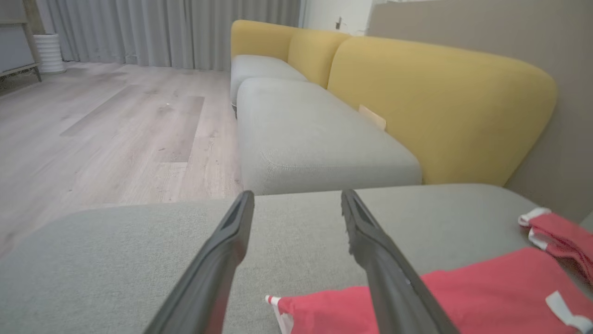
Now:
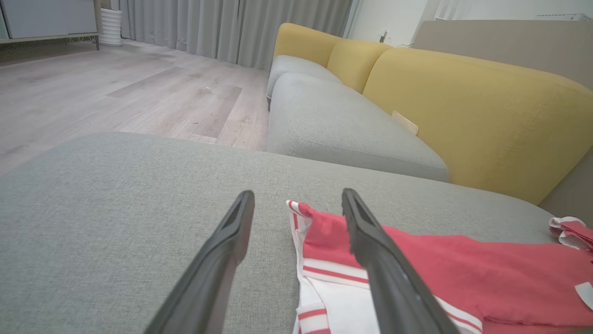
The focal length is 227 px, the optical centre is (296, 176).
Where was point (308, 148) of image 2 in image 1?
[282, 173]
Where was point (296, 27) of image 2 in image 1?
[249, 23]
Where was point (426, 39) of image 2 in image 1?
[381, 23]
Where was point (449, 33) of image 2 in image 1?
[402, 16]
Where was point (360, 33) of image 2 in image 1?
[315, 19]
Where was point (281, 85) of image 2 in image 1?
[244, 96]
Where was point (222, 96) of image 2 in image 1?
[185, 110]
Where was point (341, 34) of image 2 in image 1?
[296, 22]
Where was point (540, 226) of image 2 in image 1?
[510, 220]
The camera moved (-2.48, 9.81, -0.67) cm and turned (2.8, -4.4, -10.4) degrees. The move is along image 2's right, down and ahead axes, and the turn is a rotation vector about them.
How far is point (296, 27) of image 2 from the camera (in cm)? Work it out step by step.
In image 1: (249, 23)
Lens distortion: small
Without the rotation = (249, 23) rotated by (-2.8, 4.4, 10.4) degrees = (294, 36)
Disparity in y = 36 - 27 = 9 px, too small to triangulate
Depth ≈ 251.8 cm
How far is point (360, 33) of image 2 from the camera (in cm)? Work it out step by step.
In image 1: (315, 19)
Lens distortion: small
Without the rotation = (315, 19) rotated by (-2.8, 4.4, 10.4) degrees = (358, 40)
Disparity in y = 40 - 33 = 7 px, too small to triangulate
Depth ≈ 264.6 cm
